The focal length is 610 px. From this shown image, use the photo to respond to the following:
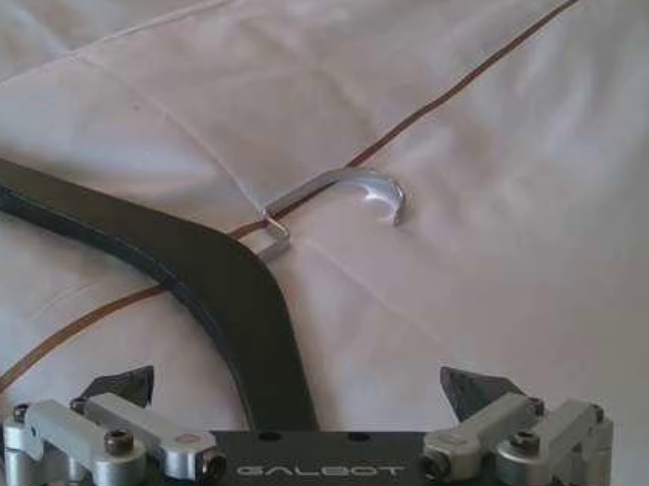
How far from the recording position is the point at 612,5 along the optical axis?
494 millimetres

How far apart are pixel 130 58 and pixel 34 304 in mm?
174

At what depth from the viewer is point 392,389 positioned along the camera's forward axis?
0.258 meters

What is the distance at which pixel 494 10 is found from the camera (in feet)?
1.516

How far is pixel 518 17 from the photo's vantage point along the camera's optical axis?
0.459m

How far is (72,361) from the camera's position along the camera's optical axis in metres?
0.244

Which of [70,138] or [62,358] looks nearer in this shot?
[62,358]

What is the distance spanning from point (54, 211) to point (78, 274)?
31mm

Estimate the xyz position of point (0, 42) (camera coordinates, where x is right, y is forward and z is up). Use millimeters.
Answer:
(-220, 391, 137)

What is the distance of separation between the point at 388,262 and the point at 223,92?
0.145 m

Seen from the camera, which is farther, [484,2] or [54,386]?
[484,2]

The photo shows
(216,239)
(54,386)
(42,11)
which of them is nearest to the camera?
(54,386)

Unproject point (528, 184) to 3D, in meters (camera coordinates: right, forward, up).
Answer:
(0.111, 0.343, 0.032)

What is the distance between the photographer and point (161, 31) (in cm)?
38.8

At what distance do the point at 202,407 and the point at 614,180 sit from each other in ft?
0.846

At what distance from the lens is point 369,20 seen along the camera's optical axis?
434 millimetres

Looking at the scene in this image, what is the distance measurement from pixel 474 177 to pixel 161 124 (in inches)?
6.93

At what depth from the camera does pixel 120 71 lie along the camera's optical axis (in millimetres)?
347

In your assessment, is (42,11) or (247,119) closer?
(247,119)

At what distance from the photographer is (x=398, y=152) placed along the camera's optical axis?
356 mm

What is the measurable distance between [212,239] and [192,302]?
0.035 m

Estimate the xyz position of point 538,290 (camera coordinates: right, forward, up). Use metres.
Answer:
(0.103, 0.303, -0.023)

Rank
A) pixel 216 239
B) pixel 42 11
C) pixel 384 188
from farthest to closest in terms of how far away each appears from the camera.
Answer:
pixel 42 11 → pixel 384 188 → pixel 216 239
